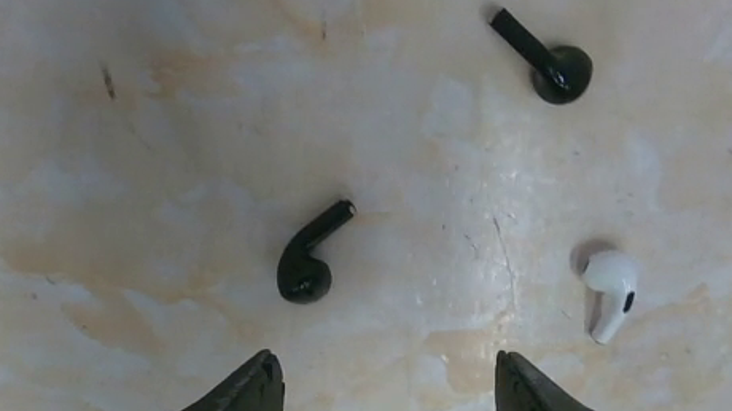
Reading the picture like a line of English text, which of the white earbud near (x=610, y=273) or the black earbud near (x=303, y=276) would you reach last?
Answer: The white earbud.
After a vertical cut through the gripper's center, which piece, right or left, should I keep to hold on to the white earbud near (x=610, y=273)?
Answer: Right.
